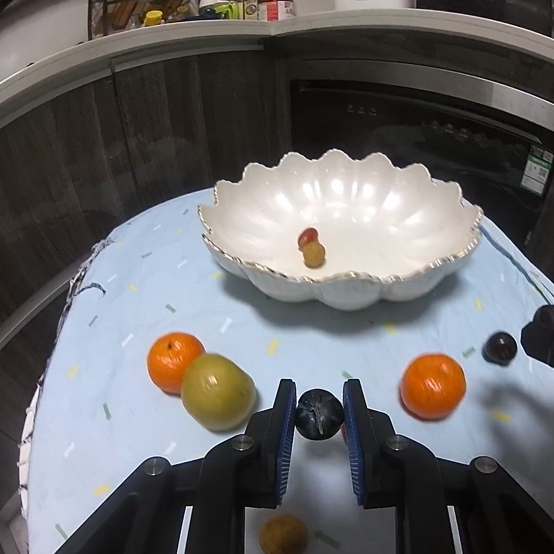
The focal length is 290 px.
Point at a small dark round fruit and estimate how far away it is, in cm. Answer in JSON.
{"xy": [320, 414], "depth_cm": 10.8}
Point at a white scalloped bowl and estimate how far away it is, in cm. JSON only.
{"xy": [418, 271], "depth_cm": 18.6}
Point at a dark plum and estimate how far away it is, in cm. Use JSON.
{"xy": [500, 348], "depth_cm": 19.7}
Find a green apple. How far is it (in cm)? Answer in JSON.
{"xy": [218, 391], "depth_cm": 15.7}
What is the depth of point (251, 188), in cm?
33.2
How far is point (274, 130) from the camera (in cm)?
63.5
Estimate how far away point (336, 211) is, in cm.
36.2
